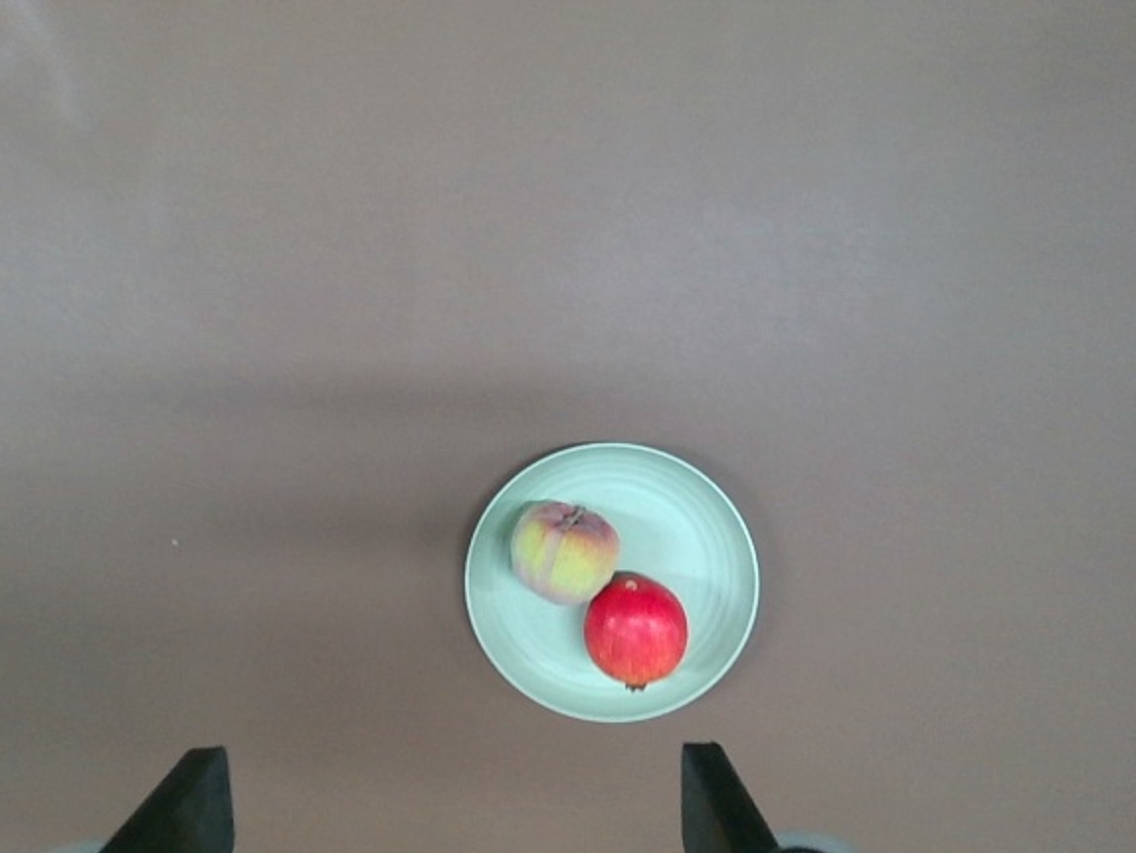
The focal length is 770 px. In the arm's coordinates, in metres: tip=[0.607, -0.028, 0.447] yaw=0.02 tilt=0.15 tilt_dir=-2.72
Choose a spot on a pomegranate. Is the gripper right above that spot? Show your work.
Pomegranate: pixel (636, 622)
Where the gripper would land: (566, 457)
Error right in the picture ≈ 0.053 m
Error up in the picture ≈ -0.110 m
Picture right, in the arm's axes = (cos(yaw), sin(yaw)) = (cos(0.02), sin(0.02)) = (1.000, 0.020)
Picture up, in the arm's axes = (-sin(yaw), cos(yaw)) = (-0.020, 1.000)
Move = error right × picture right + error up × picture up = 0.053 × (1.000, 0.020) + (-0.110) × (-0.020, 1.000) = (0.055, -0.109) m
Goal = tip + move = (0.607, -0.028) + (0.055, -0.109) = (0.662, -0.137) m
Length of the move = √(0.055² + (-0.109)²) = 0.122 m
Lined up (within 0.02 m)? 0.122 ≥ 0.02, so no
